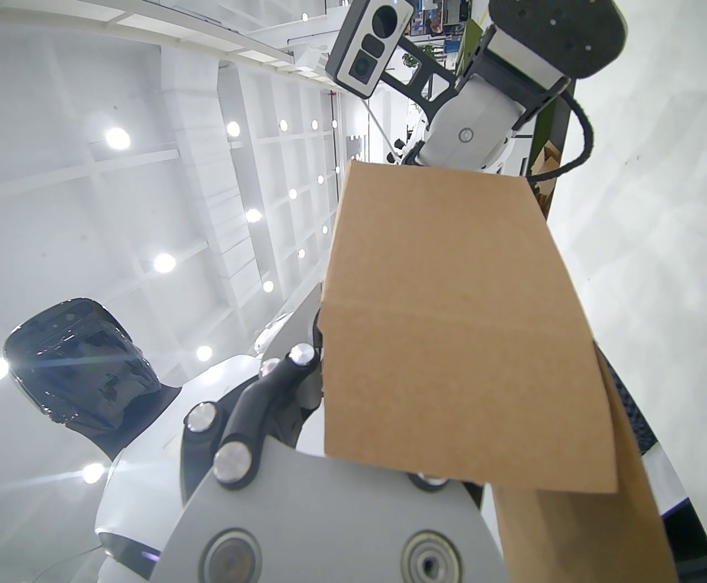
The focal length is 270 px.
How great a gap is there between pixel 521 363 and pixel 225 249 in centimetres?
471.5

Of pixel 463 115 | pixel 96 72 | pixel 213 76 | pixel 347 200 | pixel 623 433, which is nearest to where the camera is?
pixel 623 433

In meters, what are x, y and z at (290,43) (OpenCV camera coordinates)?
(-0.984, -3.576, 3.907)

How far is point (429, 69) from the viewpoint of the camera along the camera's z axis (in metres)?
0.207

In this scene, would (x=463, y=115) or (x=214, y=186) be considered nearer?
(x=463, y=115)

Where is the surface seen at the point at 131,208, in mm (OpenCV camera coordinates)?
(-2991, -879, 3362)

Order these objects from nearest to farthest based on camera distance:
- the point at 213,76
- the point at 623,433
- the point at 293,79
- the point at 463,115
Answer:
1. the point at 623,433
2. the point at 463,115
3. the point at 213,76
4. the point at 293,79

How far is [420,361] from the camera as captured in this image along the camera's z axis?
65mm

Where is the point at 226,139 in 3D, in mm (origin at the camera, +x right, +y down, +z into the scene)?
(-2002, -2128, 4062)

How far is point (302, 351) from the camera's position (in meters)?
0.084

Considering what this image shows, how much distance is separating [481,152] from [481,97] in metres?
0.031

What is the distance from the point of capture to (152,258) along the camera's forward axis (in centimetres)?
359.5

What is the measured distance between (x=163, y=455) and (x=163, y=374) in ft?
14.455

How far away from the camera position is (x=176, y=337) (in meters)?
3.850

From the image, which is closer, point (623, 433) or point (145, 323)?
point (623, 433)

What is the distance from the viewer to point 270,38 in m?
3.843

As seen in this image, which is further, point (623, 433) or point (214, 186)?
point (214, 186)

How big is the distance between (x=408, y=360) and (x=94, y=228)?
4.514 meters

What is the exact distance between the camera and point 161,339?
364.7cm

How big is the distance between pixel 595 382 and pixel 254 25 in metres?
5.569

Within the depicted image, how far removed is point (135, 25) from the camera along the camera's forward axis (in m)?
2.796

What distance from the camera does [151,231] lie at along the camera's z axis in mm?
3569

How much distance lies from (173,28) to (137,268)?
3098 millimetres
